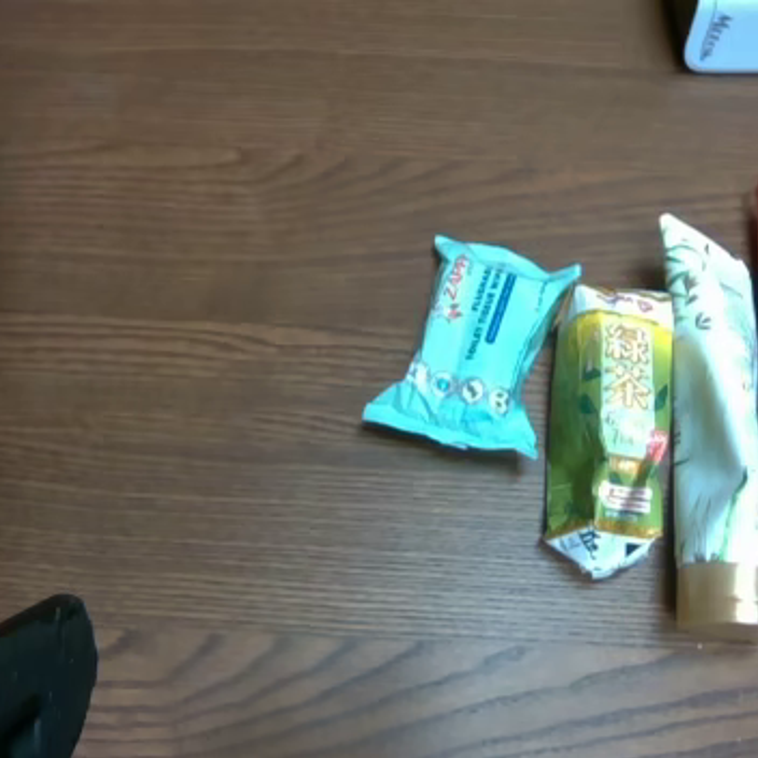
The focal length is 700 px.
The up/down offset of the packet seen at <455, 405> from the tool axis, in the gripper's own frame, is 3 in down.
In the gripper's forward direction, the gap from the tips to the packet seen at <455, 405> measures 9 in.
